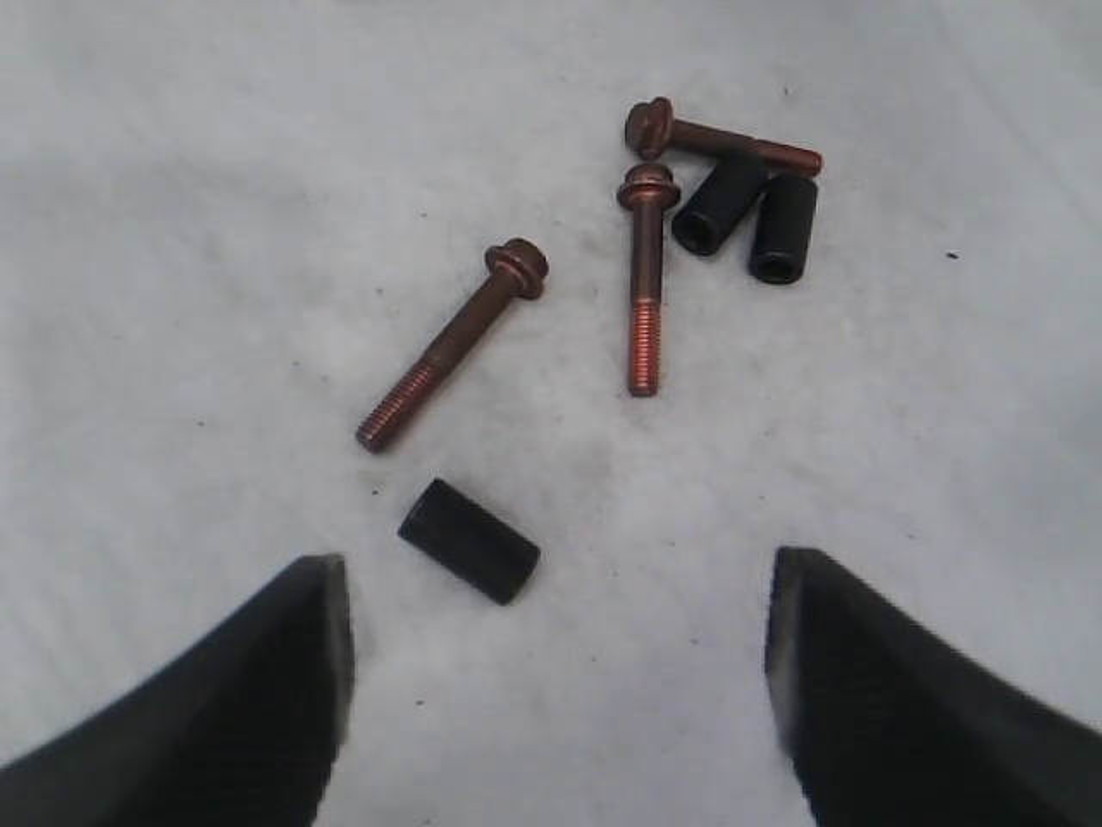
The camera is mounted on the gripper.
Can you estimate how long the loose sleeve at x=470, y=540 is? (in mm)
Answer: 33 mm
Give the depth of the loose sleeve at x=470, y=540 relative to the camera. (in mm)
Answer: 210 mm
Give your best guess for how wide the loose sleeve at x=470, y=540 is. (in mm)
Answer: 17 mm
